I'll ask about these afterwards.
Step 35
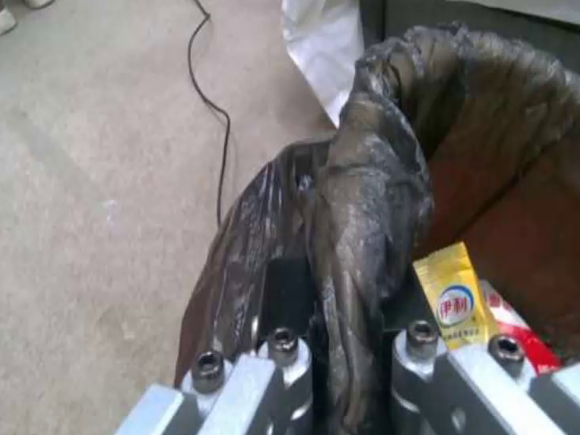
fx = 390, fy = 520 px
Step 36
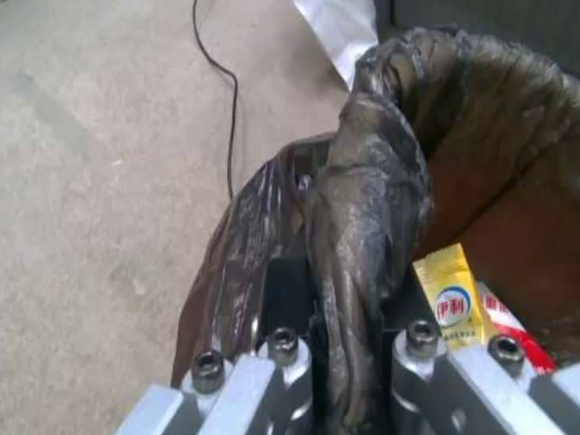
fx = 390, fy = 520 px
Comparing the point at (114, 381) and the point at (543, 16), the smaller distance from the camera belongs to the point at (114, 381).
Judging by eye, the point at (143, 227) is 710 mm from the camera.
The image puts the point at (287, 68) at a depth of 930 mm.
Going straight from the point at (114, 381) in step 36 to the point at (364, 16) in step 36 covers 690 mm.
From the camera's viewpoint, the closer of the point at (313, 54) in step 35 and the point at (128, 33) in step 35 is the point at (313, 54) in step 35.
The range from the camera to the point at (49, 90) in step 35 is 1099 mm.
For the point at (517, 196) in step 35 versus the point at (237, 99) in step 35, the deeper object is the point at (237, 99) in step 35.
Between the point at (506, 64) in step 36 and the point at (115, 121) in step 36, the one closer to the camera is the point at (506, 64) in step 36.
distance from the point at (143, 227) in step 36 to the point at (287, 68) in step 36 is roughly 442 mm
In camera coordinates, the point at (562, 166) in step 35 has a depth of 198 mm.
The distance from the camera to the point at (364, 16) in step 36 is 811 mm.
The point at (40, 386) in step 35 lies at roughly 588 mm from the camera.
